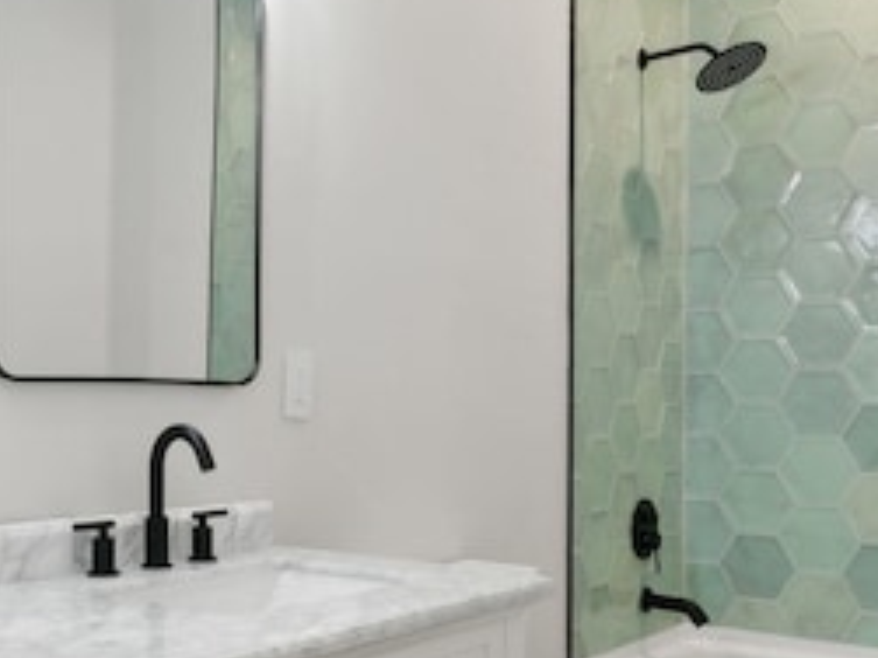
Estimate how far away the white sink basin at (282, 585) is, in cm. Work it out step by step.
Endpoints: (150, 586), (386, 586)
Real size ≈ 36.4 cm
Apparent size = 386 − 150 = 236 px
Focal length ≈ 1140 px
Depth = focal length × real size / apparent size = 1140 × 36.4 / 236 = 175.8 cm
